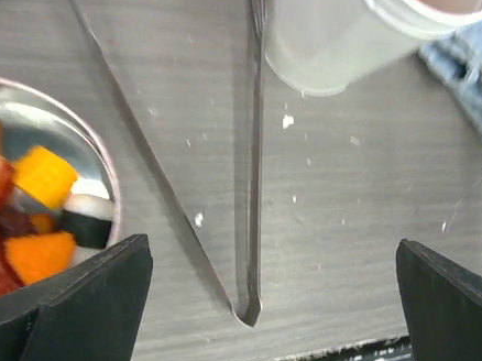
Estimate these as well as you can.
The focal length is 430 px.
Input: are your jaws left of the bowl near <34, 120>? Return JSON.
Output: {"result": false}
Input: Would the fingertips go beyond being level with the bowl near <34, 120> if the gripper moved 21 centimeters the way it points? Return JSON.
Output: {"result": true}
